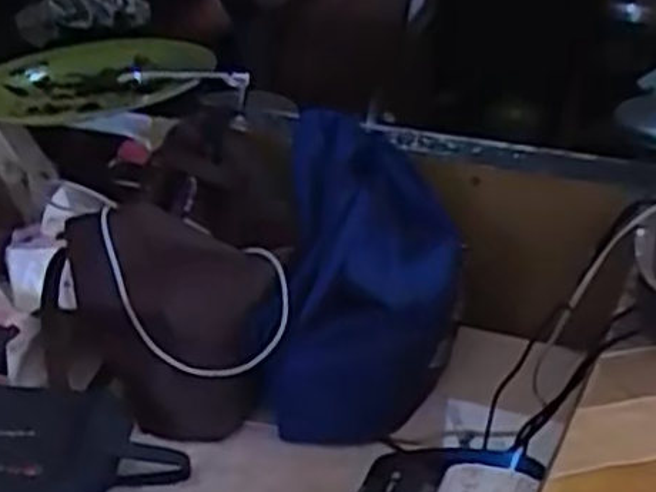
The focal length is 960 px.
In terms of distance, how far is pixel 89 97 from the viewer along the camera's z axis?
1.088 metres

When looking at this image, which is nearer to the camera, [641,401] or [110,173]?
[641,401]

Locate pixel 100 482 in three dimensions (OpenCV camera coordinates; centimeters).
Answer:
(-18.3, 19.0, 76.8)

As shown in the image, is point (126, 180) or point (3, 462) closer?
point (3, 462)

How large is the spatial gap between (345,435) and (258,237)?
7.87 inches

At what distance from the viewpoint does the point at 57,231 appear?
3.041 ft

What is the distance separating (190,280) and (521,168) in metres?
0.358

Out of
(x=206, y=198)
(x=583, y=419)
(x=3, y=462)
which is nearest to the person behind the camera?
(x=583, y=419)

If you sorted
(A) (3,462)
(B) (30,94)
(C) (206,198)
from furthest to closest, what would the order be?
1. (B) (30,94)
2. (C) (206,198)
3. (A) (3,462)

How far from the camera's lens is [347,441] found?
33.56 inches

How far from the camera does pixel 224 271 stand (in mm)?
846

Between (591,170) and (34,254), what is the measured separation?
549mm

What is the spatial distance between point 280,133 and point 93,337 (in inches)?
11.59

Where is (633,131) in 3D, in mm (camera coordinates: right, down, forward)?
(732, -273, 2289)

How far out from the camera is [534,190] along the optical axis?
3.168 feet

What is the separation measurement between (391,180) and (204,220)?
0.188 m

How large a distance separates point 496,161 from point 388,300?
22.7 cm

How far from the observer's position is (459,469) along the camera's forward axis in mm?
698

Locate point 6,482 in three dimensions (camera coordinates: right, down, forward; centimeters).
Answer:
(-26.0, 19.2, 77.4)

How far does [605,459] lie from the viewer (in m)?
0.563

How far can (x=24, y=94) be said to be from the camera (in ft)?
3.612

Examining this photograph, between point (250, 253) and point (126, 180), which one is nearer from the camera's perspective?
point (250, 253)

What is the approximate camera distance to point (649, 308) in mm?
675
